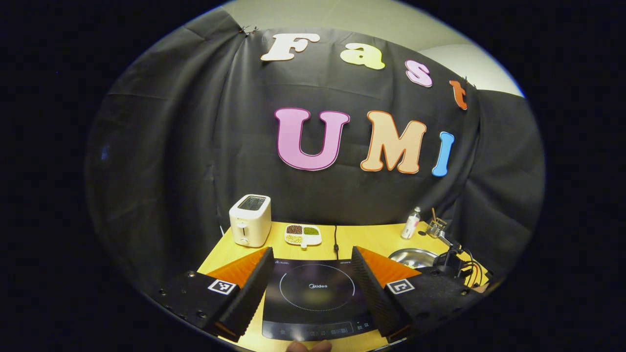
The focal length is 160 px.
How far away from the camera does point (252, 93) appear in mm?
575

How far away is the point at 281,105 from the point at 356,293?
79.4cm

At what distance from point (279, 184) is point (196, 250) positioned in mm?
626

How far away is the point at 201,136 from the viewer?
0.558 m

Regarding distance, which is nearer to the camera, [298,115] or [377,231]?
[298,115]

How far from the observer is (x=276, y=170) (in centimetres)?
67.5

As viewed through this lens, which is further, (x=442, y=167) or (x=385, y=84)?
(x=442, y=167)

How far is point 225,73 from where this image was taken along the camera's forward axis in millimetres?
529

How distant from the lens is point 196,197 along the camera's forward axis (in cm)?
58.6

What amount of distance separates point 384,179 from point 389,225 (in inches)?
12.37

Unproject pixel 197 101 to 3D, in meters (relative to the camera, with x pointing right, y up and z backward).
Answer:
(-0.511, 0.386, -0.463)

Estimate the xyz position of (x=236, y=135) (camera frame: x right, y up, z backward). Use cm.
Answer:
(-34.7, 22.1, -62.8)

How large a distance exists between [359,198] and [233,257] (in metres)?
0.609

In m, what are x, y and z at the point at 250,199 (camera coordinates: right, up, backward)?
(-0.266, -0.103, -0.623)

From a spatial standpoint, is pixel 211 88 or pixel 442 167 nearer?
pixel 211 88

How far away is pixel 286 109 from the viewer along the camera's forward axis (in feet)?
1.954

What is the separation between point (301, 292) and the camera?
29.1 cm

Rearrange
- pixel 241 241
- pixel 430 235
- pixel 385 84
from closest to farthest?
1. pixel 241 241
2. pixel 385 84
3. pixel 430 235

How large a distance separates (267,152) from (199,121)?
1.244 feet

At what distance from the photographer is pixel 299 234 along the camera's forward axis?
623 mm

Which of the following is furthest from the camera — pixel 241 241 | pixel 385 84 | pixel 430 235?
pixel 430 235

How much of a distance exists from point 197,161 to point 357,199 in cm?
78.2

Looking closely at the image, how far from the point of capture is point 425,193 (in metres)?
0.716
